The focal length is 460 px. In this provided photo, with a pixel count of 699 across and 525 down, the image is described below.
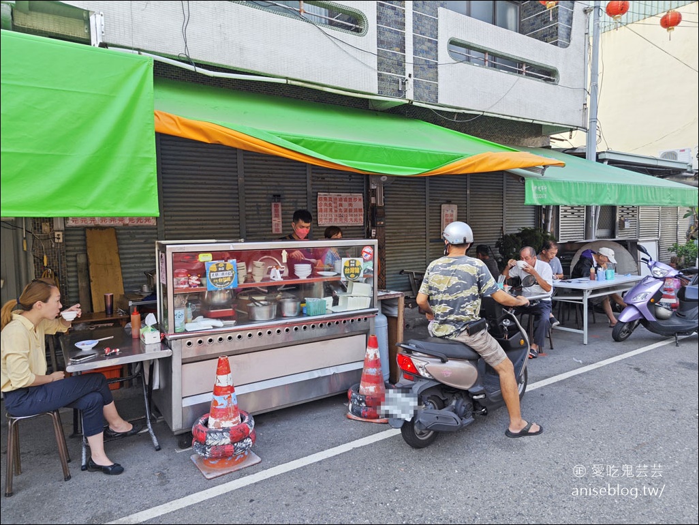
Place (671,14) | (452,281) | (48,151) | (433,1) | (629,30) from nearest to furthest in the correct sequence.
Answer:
1. (48,151)
2. (452,281)
3. (433,1)
4. (671,14)
5. (629,30)

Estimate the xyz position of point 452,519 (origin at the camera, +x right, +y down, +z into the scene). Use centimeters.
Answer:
(67, 167, 296)

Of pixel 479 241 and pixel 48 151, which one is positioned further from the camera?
pixel 479 241

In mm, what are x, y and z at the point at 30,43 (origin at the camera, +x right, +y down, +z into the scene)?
(-2154, -1476, 3086)

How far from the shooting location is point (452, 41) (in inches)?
349

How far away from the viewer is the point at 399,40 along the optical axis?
26.3ft

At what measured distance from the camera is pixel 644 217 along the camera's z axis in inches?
588

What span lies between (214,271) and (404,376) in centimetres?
196

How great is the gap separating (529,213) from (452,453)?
9.12 meters

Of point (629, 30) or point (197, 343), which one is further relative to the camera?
point (629, 30)

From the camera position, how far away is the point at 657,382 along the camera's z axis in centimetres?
550

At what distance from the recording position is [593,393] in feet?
16.9

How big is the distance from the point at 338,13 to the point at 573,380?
6.96 metres

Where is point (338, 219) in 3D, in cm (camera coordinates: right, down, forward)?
(-20, -77, 821)

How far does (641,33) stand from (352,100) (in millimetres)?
15980

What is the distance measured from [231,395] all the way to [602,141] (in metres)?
20.8

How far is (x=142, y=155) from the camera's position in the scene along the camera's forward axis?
3525 mm

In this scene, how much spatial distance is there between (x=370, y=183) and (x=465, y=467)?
17.1 feet

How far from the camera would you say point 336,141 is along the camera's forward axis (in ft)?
16.5

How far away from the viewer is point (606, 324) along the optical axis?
345 inches

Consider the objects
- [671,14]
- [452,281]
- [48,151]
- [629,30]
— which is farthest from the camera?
[629,30]

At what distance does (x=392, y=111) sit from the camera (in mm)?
8469

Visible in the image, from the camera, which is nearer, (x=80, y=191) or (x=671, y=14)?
(x=80, y=191)
